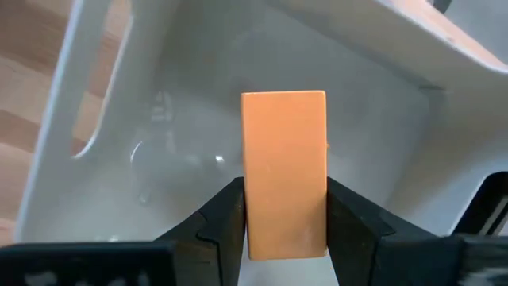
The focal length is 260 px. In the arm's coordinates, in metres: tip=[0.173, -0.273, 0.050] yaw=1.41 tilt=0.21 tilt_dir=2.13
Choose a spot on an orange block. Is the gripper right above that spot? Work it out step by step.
Orange block: at (285, 171)
Where the gripper would land: (284, 187)
Offset right in the image: about -0.005 m
Offset up in the image: about 0.013 m
Image right, in the arm's axes = (cos(yaw), sin(yaw)) = (cos(1.41), sin(1.41)) = (0.160, 0.987)
Image up, in the arm's axes = (-sin(yaw), cos(yaw)) = (-0.987, 0.160)
Move = offset right * image right + offset up * image up = -0.005 * (0.160, 0.987) + 0.013 * (-0.987, 0.160) = (-0.014, -0.003) m
New position = tip + move = (0.173, -0.273) + (-0.014, -0.003) = (0.159, -0.276) m
Distance to move = sqrt((-0.014)^2 + (-0.003)^2) = 0.014 m
Lined up (within 0.02 m)? 0.014 < 0.02, so yes
